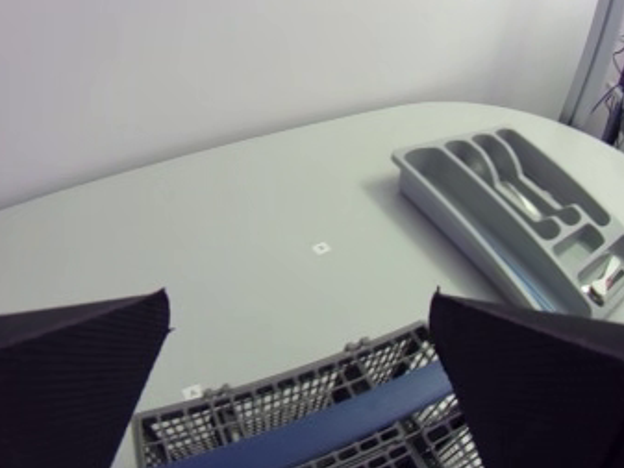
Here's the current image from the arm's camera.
**Question:** Give the depth of the point at (491, 443) relative to the camera.
a. 5.1 cm
b. 7.5 cm
**Answer:** b

**Question:** Estimate depth: the point at (410, 78).
a. 80.8 cm
b. 36.8 cm
**Answer:** a

**Question:** how far is the point at (410, 78) from the point at (491, 443) in real life
a. 83.4 cm
b. 133.1 cm
**Answer:** a

**Question:** Is the point at (284, 195) more than 79 cm from where the picture was taken?
a. Yes
b. No
**Answer:** b

**Question:** Give me the direct distance from the point at (197, 69) to the point at (504, 54).
a. 36.3 cm
b. 79.1 cm
c. 7.7 cm
d. 16.7 cm
**Answer:** b

**Question:** What's the range from the camera to the point at (504, 54)?
a. 92.7 cm
b. 49.0 cm
**Answer:** a

